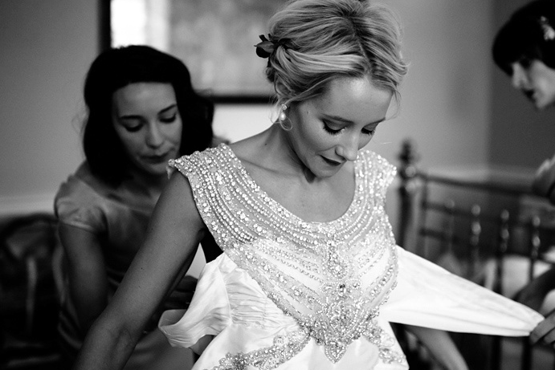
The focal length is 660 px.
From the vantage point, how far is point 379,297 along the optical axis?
4.78 ft

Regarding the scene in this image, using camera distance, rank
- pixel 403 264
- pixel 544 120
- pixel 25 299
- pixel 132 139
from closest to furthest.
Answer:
pixel 403 264 < pixel 132 139 < pixel 25 299 < pixel 544 120

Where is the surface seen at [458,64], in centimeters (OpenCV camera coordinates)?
(155, -103, 551)

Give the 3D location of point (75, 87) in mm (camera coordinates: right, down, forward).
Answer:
(-1223, -597, 4059)

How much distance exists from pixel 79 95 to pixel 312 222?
298 cm

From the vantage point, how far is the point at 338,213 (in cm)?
147

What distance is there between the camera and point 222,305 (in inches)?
54.9

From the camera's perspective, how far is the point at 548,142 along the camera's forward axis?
5072 millimetres

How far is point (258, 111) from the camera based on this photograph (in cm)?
472

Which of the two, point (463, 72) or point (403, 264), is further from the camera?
point (463, 72)

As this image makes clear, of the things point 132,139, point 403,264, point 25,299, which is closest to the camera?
point 403,264

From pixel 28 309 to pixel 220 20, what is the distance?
221 cm

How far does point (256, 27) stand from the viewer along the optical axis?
4.65 m

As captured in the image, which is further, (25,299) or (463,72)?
(463,72)

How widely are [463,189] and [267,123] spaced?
187 centimetres

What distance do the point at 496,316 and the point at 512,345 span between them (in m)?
2.72

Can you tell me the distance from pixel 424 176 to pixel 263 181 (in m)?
3.20

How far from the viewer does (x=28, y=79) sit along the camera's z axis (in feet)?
12.9

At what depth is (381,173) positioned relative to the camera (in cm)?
162

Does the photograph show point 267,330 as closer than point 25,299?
Yes

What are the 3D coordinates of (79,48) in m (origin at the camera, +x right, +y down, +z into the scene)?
(-1.20, -0.83, 4.05)

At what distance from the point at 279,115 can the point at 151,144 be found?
2.19 feet

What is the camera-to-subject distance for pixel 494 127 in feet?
18.6
